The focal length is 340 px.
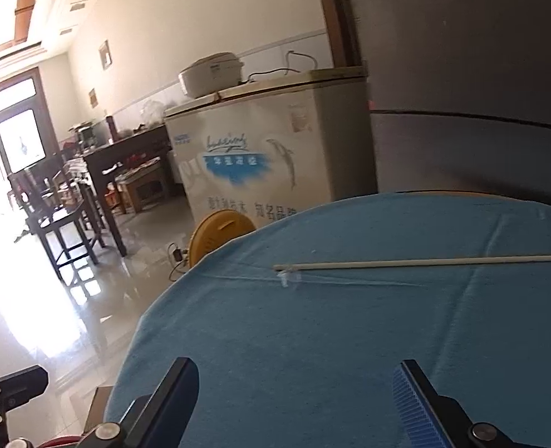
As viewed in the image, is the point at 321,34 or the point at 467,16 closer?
the point at 467,16

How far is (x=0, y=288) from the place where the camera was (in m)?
2.407

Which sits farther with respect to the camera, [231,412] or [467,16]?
[467,16]

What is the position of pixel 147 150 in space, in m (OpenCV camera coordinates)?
(-0.921, -0.549, 2.329)

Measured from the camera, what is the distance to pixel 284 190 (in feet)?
4.263

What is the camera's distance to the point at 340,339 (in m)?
0.359

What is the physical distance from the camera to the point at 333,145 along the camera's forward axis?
3.589 feet

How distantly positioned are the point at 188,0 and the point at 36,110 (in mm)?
3648

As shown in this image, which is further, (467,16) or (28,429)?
(28,429)

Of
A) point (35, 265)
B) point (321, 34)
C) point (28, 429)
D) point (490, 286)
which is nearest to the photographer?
point (490, 286)

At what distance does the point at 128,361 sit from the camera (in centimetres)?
39.2

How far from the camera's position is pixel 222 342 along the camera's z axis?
39.5 cm

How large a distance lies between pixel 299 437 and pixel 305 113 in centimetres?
98.6

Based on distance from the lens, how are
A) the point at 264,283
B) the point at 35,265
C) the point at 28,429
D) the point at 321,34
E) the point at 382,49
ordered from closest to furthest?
the point at 264,283 → the point at 382,49 → the point at 28,429 → the point at 321,34 → the point at 35,265

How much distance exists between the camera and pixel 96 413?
0.515 meters

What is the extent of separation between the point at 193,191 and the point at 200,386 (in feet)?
5.109

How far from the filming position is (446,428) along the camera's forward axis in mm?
72

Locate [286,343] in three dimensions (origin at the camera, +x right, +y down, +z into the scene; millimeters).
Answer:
(12, 135, 371)

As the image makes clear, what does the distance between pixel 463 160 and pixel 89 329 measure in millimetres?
1813

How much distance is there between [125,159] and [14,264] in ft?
6.676

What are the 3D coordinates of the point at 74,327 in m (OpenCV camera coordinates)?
(-1.130, 0.537, 1.609)

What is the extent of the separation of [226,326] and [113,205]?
347.0cm

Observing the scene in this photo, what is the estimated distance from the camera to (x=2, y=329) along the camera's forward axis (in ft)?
5.769
